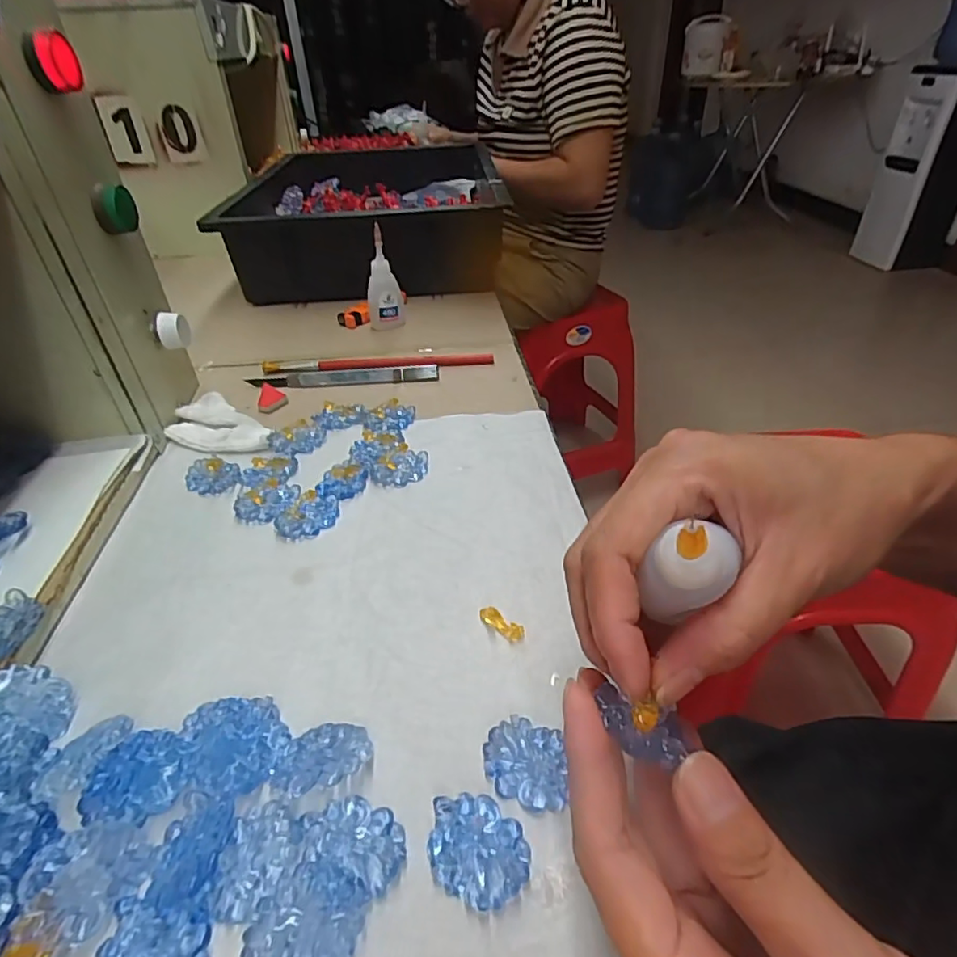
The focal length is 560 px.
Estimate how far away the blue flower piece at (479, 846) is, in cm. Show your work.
Edge pixels: (482, 793), (482, 913)
True size ≈ 4.1 cm
Apparent size = 913 - 793 = 120 px
Distance from the camera = focal length · true size / apparent size = 560 · 4.1 / 120 = 19.1 cm
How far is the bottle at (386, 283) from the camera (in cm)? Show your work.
Edge pixels: (378, 223), (378, 331)
True size ≈ 10.3 cm
Apparent size = 331 - 223 = 108 px
Distance from the camera = focal length · true size / apparent size = 560 · 10.3 / 108 = 53.4 cm
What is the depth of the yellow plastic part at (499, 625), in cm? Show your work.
Edge pixels: (480, 610), (523, 638)
True size ≈ 2.4 cm
Apparent size = √((523 - 480)² + (638 - 610)²) = 51 px
Distance from the camera = focal length · true size / apparent size = 560 · 2.4 / 51 = 26.4 cm
